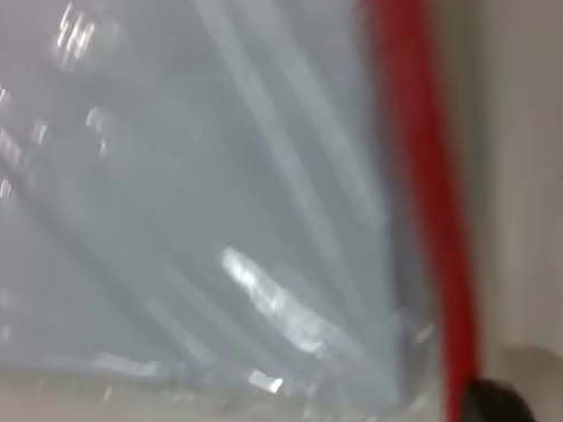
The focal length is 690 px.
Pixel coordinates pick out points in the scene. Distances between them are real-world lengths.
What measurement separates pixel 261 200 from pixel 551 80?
0.226ft

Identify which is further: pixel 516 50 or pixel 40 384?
pixel 40 384

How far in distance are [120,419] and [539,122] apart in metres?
0.130

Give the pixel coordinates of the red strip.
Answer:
[429,224]

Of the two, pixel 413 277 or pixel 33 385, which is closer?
pixel 413 277

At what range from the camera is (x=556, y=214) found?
140 millimetres

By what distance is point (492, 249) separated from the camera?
148 millimetres

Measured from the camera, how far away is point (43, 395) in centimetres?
19.7

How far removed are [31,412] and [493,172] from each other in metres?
0.145

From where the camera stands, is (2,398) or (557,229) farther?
(2,398)

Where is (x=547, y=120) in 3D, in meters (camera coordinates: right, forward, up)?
(0.053, 0.139, 0.018)

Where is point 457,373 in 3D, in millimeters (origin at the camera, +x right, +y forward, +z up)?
(38, 148, -35)

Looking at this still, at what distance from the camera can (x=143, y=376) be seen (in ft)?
0.604

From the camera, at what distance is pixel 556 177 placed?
0.464 ft

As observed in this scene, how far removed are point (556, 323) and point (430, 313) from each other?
0.026 meters

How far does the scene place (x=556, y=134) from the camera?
13.9cm

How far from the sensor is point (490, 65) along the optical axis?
0.145 m

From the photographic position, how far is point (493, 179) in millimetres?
145
